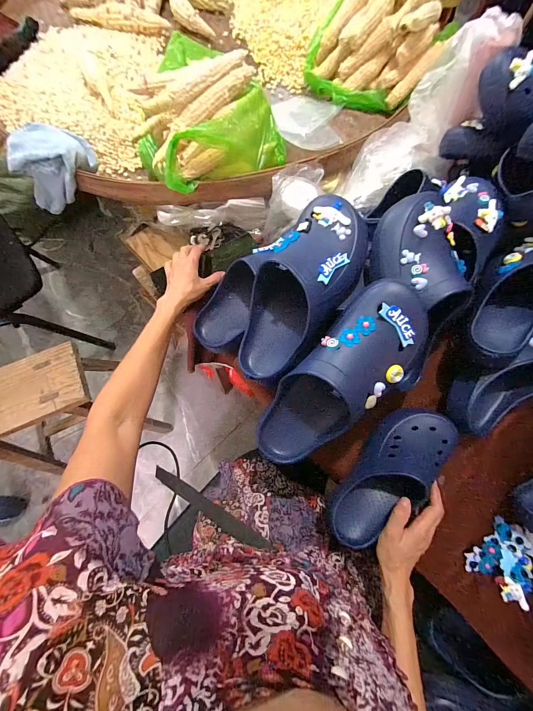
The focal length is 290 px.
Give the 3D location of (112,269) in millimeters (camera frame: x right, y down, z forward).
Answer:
(-764, -427, 1425)

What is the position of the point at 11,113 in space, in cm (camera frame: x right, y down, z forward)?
(-61.2, -58.2, 69.2)

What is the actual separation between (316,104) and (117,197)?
1.836ft

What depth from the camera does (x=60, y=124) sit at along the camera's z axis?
672 millimetres

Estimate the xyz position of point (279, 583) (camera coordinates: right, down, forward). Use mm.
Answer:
(11, 201, 254)

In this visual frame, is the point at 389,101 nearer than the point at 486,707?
No

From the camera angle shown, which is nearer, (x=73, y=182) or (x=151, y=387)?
(x=151, y=387)

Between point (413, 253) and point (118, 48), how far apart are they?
0.933m

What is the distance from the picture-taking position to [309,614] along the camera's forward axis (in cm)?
24.5

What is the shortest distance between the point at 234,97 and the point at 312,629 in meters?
0.771

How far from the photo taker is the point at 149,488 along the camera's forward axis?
1111 mm

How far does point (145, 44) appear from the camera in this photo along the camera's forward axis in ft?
2.579

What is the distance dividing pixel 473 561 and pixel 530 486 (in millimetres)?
163

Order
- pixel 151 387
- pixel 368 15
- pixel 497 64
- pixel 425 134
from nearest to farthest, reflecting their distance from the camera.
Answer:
pixel 151 387 → pixel 497 64 → pixel 425 134 → pixel 368 15

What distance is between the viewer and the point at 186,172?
1.776ft

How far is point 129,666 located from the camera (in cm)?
15.1

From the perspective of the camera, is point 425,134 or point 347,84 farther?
point 347,84

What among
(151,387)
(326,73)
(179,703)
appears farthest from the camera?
(326,73)

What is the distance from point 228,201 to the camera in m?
0.589

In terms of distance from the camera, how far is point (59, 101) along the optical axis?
68.1cm

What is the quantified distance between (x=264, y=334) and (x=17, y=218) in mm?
1615

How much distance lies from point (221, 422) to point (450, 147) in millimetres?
1071

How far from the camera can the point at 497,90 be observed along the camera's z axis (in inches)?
19.55
